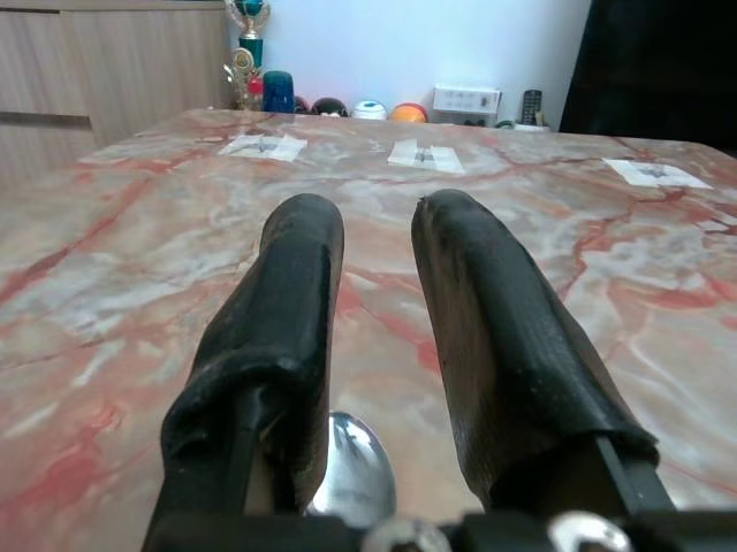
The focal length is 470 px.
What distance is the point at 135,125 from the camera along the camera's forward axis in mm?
883

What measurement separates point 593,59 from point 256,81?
791mm

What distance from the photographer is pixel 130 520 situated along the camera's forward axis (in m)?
0.184

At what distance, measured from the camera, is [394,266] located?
365 millimetres

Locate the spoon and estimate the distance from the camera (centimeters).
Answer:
(351, 466), 19.3 centimeters

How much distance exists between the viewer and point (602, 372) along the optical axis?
0.075 meters

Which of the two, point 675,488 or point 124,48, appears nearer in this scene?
point 675,488

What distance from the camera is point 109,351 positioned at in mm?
268

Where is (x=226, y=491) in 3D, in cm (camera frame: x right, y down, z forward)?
(-1.9, 2.9, 6.3)

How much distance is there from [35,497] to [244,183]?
37.9cm

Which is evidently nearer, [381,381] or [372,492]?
[372,492]

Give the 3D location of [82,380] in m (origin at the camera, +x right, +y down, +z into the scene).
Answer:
(-0.152, 0.056, 0.248)

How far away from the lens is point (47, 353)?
265 mm

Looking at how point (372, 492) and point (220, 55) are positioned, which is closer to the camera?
point (372, 492)

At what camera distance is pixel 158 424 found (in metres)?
0.225

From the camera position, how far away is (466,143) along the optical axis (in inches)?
28.25

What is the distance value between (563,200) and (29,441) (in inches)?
20.00

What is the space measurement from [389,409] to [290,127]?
2.039ft
